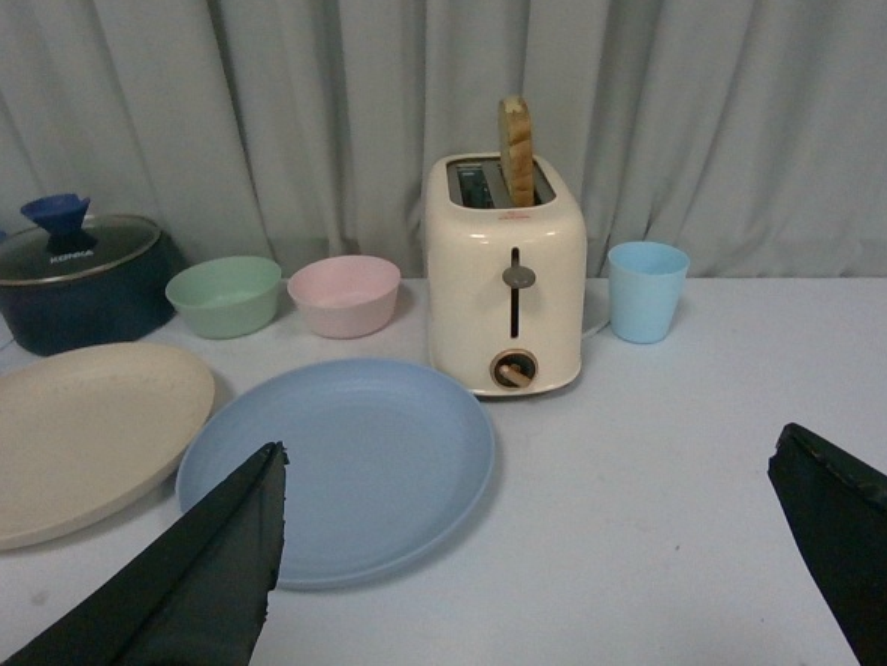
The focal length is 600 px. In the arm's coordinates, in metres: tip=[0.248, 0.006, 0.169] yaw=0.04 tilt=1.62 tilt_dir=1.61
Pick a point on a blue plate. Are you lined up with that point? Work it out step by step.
Blue plate: at (339, 463)
Spot straight below the gripper: below the image
Offset right in the image ~ -0.103 m
Offset up in the image ~ 0.271 m
Image right, in the arm's axes = (cos(yaw), sin(yaw)) = (cos(0.04), sin(0.04)) = (0.999, 0.040)
Image up, in the arm's axes = (-sin(yaw), cos(yaw)) = (-0.040, 0.999)
Move = offset right * image right + offset up * image up = -0.103 * (0.999, 0.040) + 0.271 * (-0.040, 0.999) = (-0.114, 0.267) m
Target = tip + move = (0.248, 0.006) + (-0.114, 0.267) = (0.134, 0.273) m
Distance to move = sqrt((-0.114)**2 + 0.267**2) = 0.290 m
Lined up (within 0.02 m)? 0.290 >= 0.02, so no
